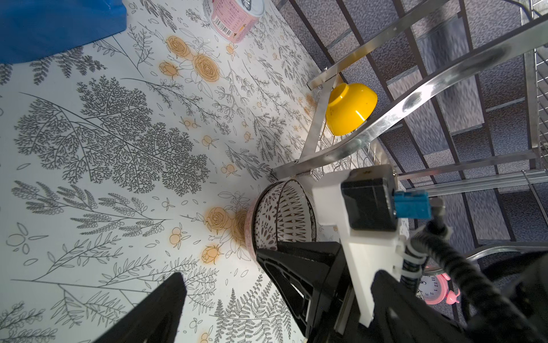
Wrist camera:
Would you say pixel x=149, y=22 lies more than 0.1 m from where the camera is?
yes

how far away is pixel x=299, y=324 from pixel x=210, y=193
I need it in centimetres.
16 cm

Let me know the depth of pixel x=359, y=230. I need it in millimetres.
116 mm

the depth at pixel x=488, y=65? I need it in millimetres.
179 mm

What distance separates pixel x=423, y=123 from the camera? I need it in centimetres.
64 cm

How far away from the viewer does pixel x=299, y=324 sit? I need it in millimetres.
169 mm

